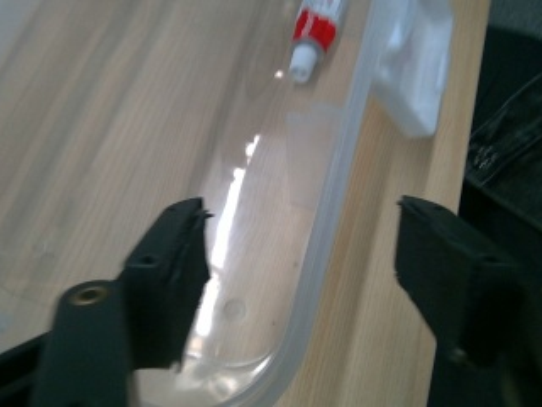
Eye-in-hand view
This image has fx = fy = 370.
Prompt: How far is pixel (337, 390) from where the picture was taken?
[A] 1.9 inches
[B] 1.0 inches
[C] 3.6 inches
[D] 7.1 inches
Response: [D]

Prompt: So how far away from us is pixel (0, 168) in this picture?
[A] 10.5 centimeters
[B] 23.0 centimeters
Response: [B]

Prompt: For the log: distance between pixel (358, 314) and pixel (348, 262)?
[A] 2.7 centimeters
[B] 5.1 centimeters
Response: [A]

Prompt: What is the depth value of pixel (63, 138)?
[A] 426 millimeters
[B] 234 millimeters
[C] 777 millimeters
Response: [B]

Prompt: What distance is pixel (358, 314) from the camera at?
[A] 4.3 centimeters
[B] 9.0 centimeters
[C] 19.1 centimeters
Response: [C]

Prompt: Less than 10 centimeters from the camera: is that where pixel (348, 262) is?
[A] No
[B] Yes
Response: [A]

